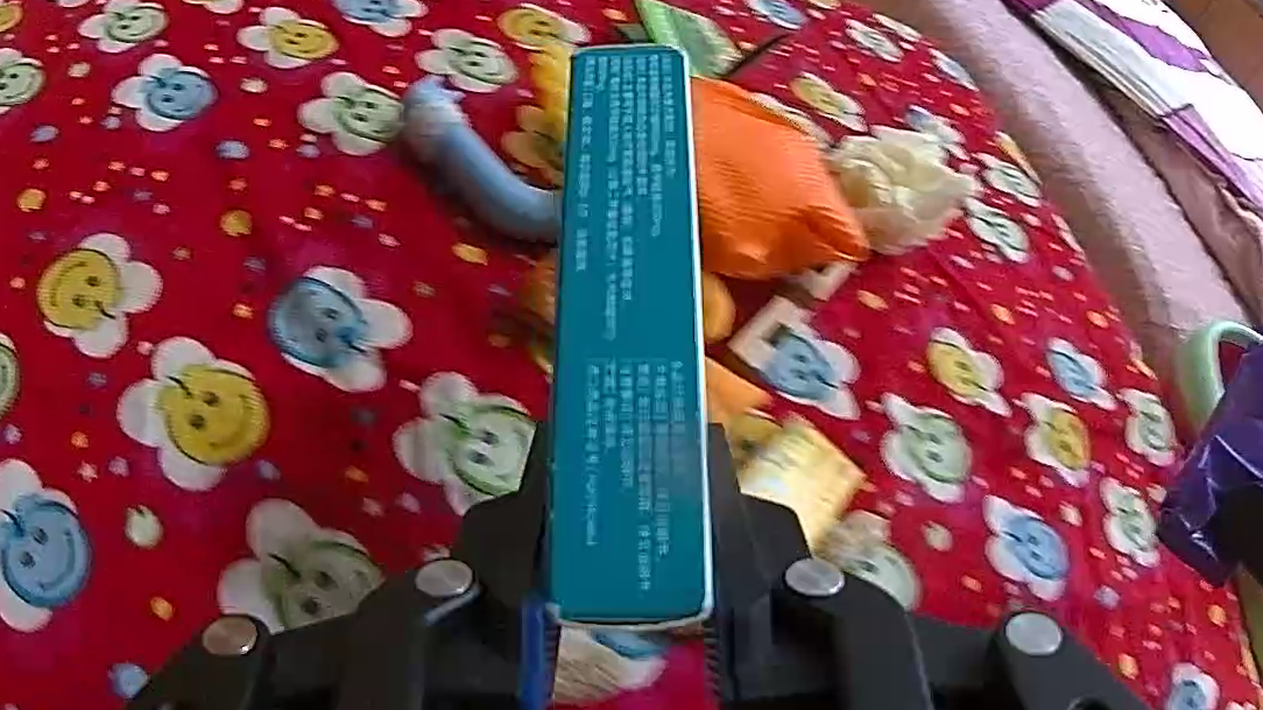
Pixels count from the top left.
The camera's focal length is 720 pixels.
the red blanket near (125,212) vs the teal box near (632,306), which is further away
red blanket
